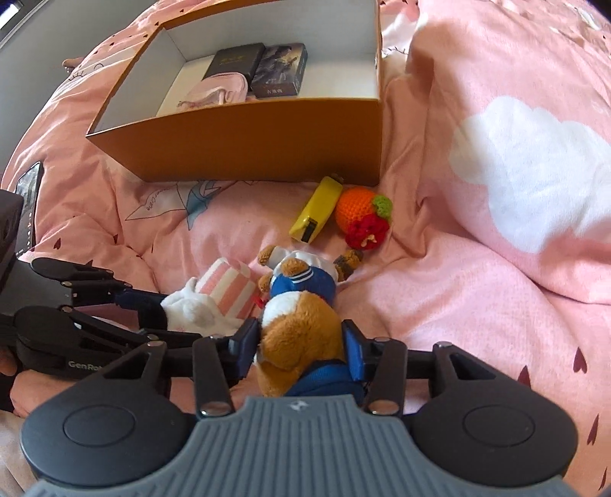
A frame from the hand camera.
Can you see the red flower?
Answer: Yes
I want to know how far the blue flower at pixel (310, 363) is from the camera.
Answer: There isn't a blue flower in this view.
